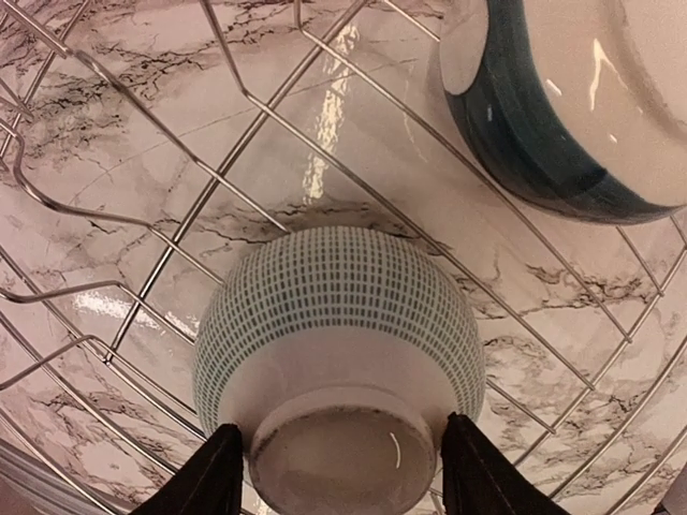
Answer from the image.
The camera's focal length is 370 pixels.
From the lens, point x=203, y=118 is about 14.8 centimeters away.
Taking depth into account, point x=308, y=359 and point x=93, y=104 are 16.2 centimeters apart.
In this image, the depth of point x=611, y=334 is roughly 16.5 centimeters.
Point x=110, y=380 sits 17.3 centimeters from the camera.
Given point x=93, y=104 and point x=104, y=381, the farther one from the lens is point x=104, y=381.
